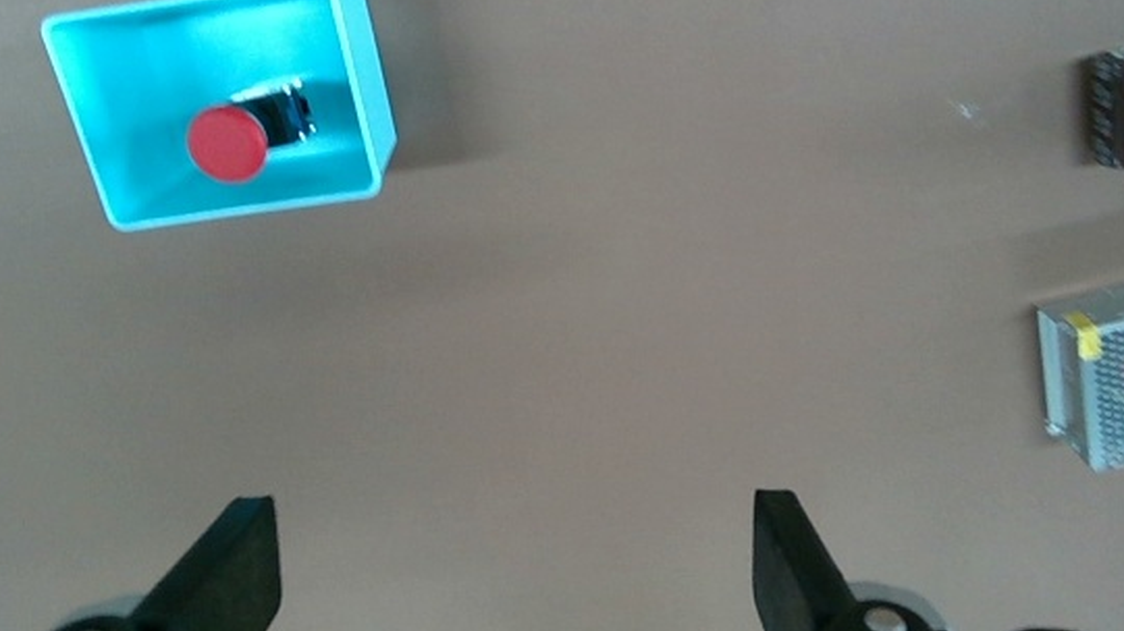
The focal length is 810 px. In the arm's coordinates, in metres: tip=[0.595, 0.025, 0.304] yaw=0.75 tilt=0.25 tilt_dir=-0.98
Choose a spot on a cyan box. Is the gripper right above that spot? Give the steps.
Cyan box: pixel (138, 65)
Where the gripper would land: (574, 135)
Error right in the image ≈ -0.237 m
Error up in the image ≈ 0.045 m
Image right, in the arm's axes = (cos(yaw), sin(yaw)) = (cos(0.75), sin(0.75)) = (0.732, 0.682)
Image up, in the arm's axes = (-sin(yaw), cos(yaw)) = (-0.682, 0.732)
Move = error right × image right + error up × image up = -0.237 × (0.732, 0.682) + 0.045 × (-0.682, 0.732) = (-0.204, -0.129) m
Target = tip + move = (0.595, 0.025) + (-0.204, -0.129) = (0.391, -0.104) m
Length of the move = √((-0.204)² + (-0.129)²) = 0.241 m
Lined up (within 0.02 m)? 0.241 ≥ 0.02, so no
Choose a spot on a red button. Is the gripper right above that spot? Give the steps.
Red button: pixel (225, 138)
Where the gripper would land: (574, 135)
Error right in the image ≈ -0.164 m
Error up in the image ≈ 0.020 m
Image right, in the arm's axes = (cos(yaw), sin(yaw)) = (cos(0.75), sin(0.75)) = (0.732, 0.682)
Image up, in the arm's axes = (-sin(yaw), cos(yaw)) = (-0.682, 0.732)
Move = error right × image right + error up × image up = -0.164 × (0.732, 0.682) + 0.020 × (-0.682, 0.732) = (-0.134, -0.097) m
Target = tip + move = (0.595, 0.025) + (-0.134, -0.097) = (0.461, -0.072) m
Length of the move = √((-0.134)² + (-0.097)²) = 0.165 m
Lined up (within 0.02 m)? 0.165 ≥ 0.02, so no
